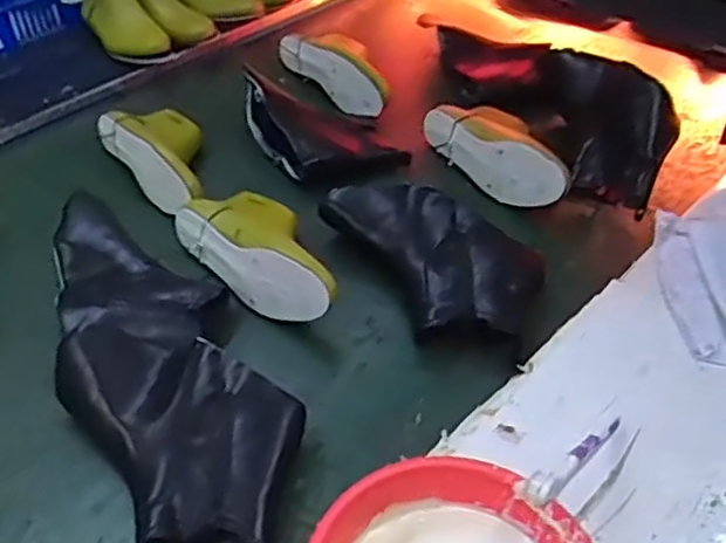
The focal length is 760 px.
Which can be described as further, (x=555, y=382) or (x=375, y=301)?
(x=375, y=301)

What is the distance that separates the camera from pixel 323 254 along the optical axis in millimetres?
861

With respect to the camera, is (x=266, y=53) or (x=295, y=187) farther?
(x=266, y=53)

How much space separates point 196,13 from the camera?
4.046 feet

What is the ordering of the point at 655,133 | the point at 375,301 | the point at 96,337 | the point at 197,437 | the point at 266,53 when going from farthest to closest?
the point at 266,53 > the point at 655,133 > the point at 375,301 > the point at 96,337 > the point at 197,437

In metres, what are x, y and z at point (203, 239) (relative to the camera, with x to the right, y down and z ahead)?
(-0.174, -0.035, 0.831)

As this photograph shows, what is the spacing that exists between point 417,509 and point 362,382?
190 millimetres

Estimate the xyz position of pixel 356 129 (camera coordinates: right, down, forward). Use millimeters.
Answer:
(-8, -187, 1001)

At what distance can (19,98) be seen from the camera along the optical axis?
1123 millimetres

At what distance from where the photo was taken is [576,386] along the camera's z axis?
68.9 cm

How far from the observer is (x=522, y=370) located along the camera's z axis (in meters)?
0.707

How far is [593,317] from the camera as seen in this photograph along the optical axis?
2.457ft

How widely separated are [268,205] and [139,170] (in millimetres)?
192

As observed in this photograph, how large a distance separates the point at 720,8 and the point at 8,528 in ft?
2.898

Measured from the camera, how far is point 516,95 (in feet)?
3.511

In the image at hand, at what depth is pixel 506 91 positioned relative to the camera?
1.080 metres

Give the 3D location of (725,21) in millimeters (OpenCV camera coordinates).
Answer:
(406, -280, 856)

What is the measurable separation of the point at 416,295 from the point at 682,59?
0.738 meters

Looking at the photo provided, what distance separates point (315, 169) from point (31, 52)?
1.972 feet

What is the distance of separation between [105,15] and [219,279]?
22.86 inches

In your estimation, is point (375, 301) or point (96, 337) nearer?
point (96, 337)

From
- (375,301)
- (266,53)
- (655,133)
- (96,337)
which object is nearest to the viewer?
(96,337)

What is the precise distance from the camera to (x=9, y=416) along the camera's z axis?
705 millimetres
